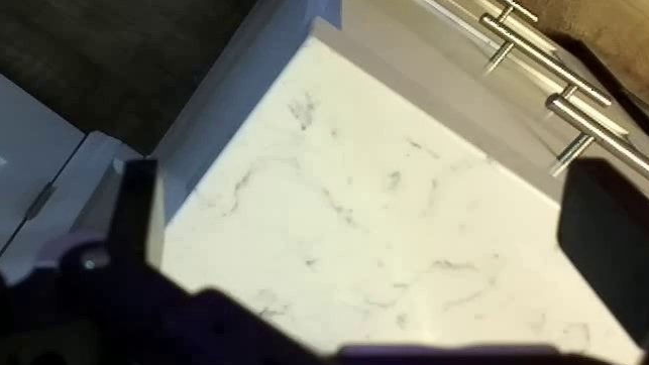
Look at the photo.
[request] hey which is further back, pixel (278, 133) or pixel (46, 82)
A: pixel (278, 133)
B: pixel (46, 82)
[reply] B
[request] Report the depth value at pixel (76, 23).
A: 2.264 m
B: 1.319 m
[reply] B
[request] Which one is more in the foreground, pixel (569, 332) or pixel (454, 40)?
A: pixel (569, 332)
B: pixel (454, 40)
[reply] A
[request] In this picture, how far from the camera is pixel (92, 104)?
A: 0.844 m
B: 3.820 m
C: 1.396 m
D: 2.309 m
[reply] C
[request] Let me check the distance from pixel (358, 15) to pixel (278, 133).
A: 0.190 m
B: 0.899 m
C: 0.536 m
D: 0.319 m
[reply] A
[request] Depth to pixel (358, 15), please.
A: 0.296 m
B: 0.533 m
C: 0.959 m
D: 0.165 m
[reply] B
